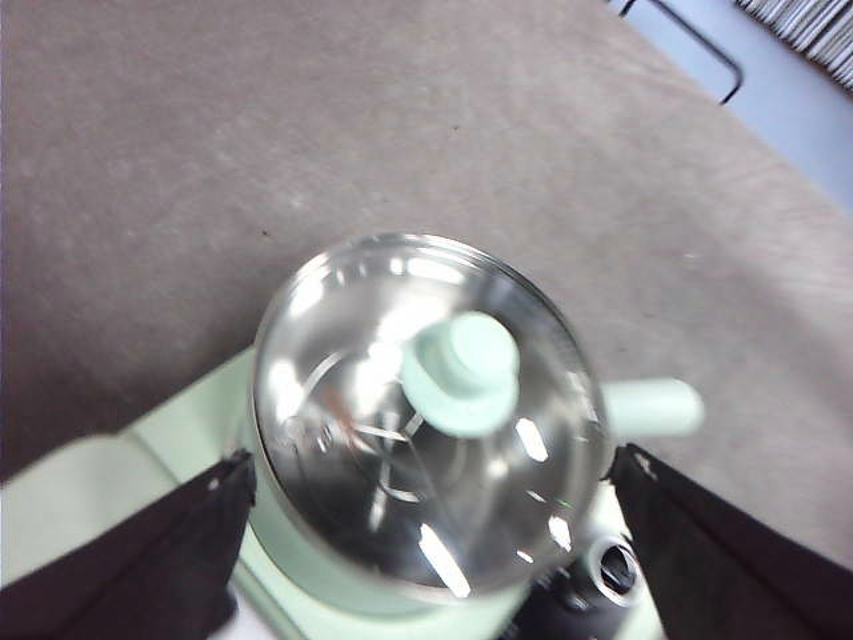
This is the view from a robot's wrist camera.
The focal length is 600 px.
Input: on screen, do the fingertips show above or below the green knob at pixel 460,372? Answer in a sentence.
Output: In the photo, the fingertips are below the green knob at pixel 460,372.
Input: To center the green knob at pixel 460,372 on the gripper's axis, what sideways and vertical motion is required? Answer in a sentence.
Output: The sideways and vertical offset from the gripper's axis to the green knob at pixel 460,372 is 0.8 cm right and 2.5 cm down.
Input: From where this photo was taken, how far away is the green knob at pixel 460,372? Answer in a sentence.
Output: The range from the camera to the green knob at pixel 460,372 is 22.3 cm.
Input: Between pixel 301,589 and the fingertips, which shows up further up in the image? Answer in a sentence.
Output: In the image, the fingertips appear further up.
